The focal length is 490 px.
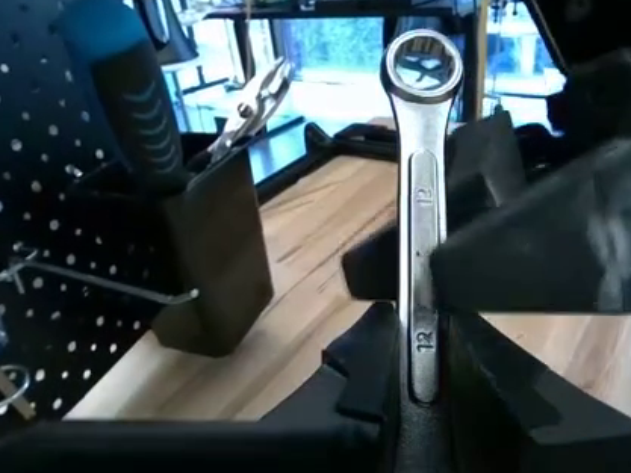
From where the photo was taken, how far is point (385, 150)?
0.69 m

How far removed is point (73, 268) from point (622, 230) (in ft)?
0.98

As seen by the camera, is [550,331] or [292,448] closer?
[292,448]

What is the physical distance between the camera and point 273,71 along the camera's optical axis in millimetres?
324

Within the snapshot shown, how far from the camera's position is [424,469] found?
8.8 cm

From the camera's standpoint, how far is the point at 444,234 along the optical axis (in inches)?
3.86

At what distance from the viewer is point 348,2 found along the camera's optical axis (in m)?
2.06

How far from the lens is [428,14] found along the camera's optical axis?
6.257ft

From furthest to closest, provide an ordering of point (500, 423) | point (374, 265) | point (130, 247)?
point (130, 247) > point (374, 265) > point (500, 423)

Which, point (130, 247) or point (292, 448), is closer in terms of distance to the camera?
point (292, 448)

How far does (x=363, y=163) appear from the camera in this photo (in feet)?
2.27

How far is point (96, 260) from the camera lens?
316 millimetres

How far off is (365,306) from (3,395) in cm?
25.5

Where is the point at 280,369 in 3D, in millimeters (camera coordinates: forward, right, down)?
(367, -25, 99)

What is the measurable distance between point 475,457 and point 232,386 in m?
0.31

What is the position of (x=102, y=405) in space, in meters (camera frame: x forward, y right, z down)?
(0.361, -0.152, 0.122)

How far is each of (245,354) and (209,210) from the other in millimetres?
137

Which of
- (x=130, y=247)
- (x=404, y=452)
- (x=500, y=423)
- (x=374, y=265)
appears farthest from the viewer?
(x=130, y=247)

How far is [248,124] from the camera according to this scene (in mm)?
326

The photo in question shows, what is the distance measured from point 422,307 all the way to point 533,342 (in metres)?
0.30

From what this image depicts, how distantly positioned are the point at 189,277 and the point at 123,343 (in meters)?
0.10

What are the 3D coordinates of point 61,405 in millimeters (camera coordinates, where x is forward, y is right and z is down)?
(324, -162, 109)

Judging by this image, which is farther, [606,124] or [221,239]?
[221,239]
